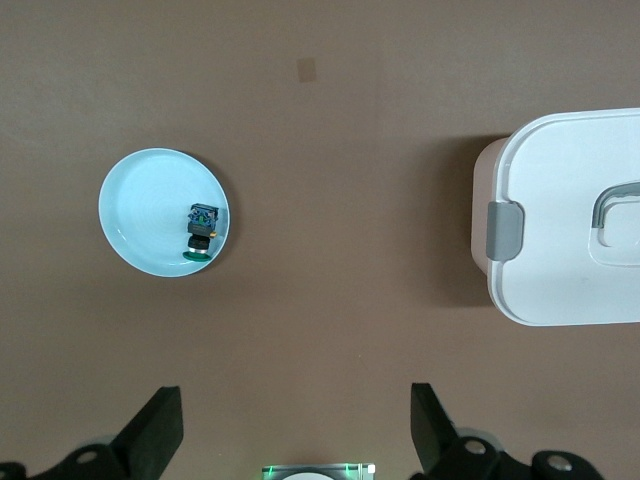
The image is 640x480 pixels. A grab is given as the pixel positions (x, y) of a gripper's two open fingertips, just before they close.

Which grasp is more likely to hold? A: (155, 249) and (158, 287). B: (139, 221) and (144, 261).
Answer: A

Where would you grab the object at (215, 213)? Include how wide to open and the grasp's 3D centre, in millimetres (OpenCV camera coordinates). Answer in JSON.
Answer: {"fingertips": [[182, 244], [199, 276]], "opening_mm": 53, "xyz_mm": [-195, 24, 573]}

